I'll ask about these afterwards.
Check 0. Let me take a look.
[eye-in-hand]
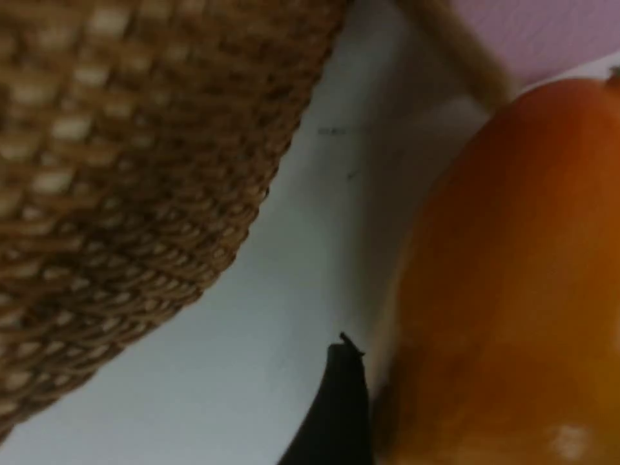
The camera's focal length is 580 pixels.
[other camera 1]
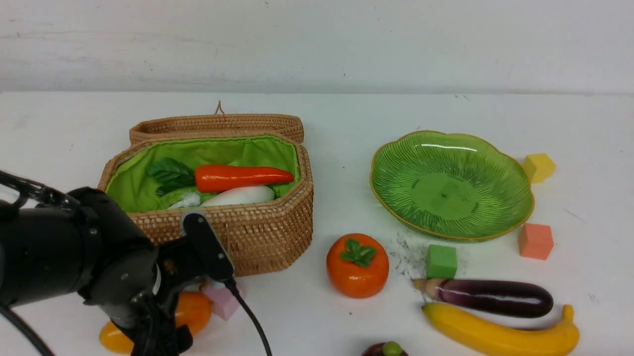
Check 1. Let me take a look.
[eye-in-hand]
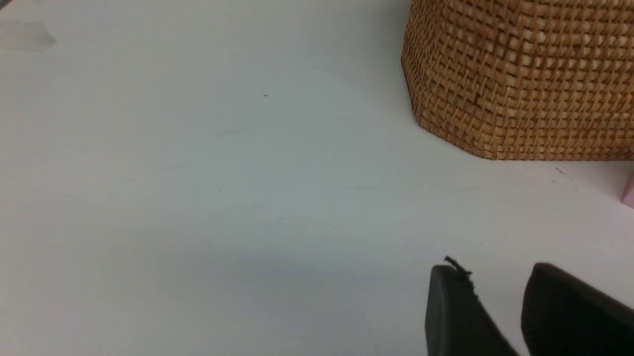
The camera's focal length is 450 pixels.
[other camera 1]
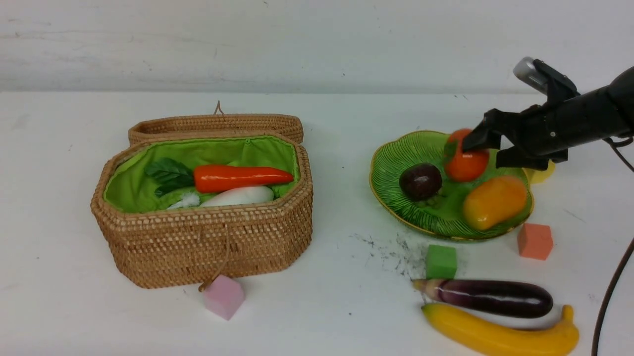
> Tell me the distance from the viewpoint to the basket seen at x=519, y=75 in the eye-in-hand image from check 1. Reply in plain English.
27.3 cm from the camera.
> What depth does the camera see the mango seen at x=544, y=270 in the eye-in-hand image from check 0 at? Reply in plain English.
About 9.6 cm from the camera.
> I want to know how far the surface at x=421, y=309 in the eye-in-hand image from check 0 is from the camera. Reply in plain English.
That's 10.6 cm.
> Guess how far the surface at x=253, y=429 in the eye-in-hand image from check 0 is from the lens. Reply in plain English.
The surface at x=253, y=429 in the eye-in-hand image from check 0 sits about 19.5 cm away.
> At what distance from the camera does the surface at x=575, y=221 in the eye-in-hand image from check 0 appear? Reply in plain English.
9.5 cm or so.
